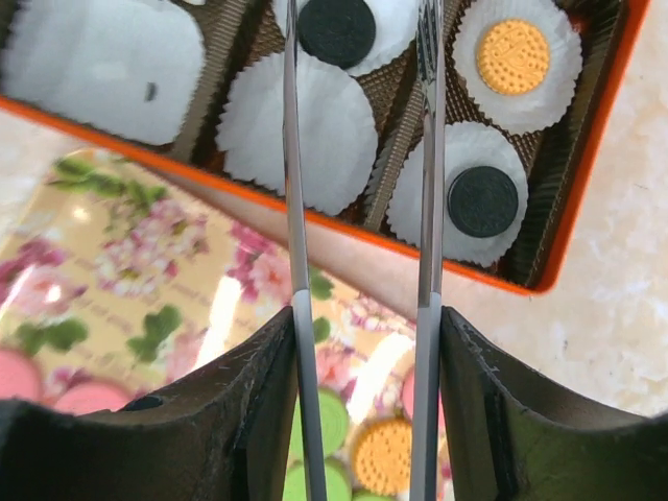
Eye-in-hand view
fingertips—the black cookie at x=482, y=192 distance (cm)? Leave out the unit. 17
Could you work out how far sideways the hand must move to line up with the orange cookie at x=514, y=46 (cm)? right by 9
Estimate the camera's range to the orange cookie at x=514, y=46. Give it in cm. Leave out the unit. 29
